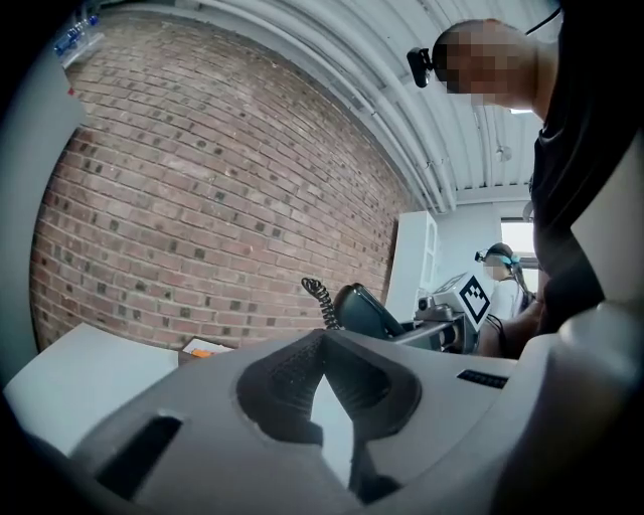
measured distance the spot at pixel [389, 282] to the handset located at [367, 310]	119.9 centimeters
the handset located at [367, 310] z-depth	17.7 centimeters
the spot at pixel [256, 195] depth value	61.3 centimeters
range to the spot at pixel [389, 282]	123.7 centimeters
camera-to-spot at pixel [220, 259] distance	53.9 centimeters
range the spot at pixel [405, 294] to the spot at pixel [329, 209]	88.8 centimeters
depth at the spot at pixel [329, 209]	87.5 centimeters
